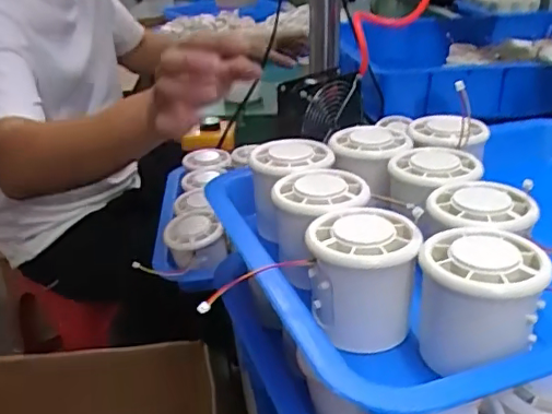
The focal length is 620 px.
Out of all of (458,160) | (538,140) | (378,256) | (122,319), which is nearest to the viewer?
(378,256)

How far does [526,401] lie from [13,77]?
68.3 centimetres

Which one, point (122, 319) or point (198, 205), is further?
point (122, 319)

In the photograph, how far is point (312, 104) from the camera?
808 millimetres

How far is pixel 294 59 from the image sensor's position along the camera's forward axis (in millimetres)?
1152

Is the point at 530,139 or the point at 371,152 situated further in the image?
the point at 530,139

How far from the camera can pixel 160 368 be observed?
97.0 centimetres

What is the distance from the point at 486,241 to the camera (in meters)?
0.29

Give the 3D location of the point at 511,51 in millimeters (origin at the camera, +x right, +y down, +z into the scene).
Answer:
(463, -306, 1212)

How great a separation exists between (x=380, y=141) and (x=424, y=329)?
0.17 metres

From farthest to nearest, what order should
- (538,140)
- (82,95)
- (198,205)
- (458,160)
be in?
(82,95) > (198,205) > (538,140) > (458,160)

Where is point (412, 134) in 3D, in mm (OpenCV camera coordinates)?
(97, -51, 439)

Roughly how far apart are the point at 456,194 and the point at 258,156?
0.451 feet

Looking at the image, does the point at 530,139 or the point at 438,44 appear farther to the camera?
the point at 438,44

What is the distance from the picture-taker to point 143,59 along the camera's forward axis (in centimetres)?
117.4

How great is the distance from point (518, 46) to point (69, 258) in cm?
96.1

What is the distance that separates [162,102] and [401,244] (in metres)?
0.29

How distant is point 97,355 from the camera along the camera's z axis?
38.76 inches

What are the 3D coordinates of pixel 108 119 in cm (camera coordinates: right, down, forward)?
(-15.7, -8.2, 57.8)

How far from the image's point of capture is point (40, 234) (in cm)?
104.9

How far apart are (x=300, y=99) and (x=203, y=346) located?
0.42 meters

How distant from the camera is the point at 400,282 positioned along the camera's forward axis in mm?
297

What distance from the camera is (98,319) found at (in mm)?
1290
